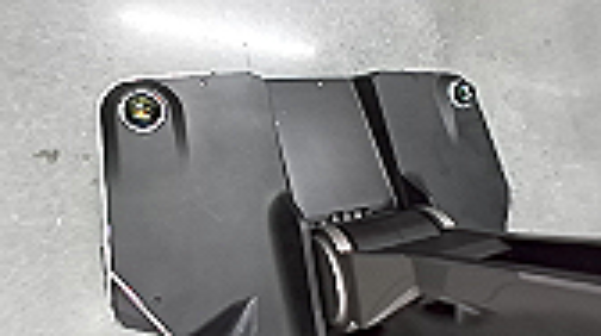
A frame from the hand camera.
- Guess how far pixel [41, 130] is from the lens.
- 63.6 cm
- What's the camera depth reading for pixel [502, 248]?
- 29.7 cm
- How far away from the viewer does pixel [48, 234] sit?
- 62.3 cm
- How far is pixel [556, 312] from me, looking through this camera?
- 18.6 cm
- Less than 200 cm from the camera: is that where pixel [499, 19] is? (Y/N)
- Y
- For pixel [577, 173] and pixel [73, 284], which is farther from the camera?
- pixel [577, 173]
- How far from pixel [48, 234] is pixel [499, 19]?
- 142.4 cm
